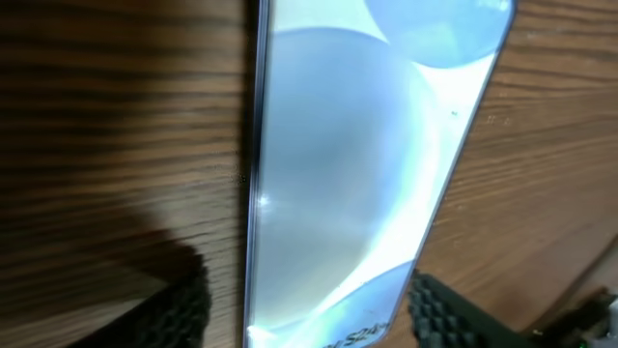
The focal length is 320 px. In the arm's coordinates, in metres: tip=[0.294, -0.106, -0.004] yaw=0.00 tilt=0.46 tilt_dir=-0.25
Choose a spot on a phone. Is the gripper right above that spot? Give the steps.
Phone: pixel (374, 67)
Going straight down, the gripper lands at: (297, 269)
Offset right in the image ≈ 0.021 m
Offset up in the image ≈ 0.061 m
Image right, in the arm's axes = (cos(yaw), sin(yaw)) = (cos(0.00), sin(0.00)) = (1.000, 0.000)
Image up, in the arm's axes = (-sin(yaw), cos(yaw)) = (0.000, 1.000)
Move = offset right × image right + offset up × image up = 0.021 × (1.000, 0.000) + 0.061 × (0.000, 1.000) = (0.021, 0.061) m
Target = tip + move = (0.294, -0.106) + (0.021, 0.061) = (0.315, -0.045) m
Length of the move = √(0.021² + 0.061²) = 0.065 m
Lined up (within 0.02 m)? 0.065 ≥ 0.02, so no
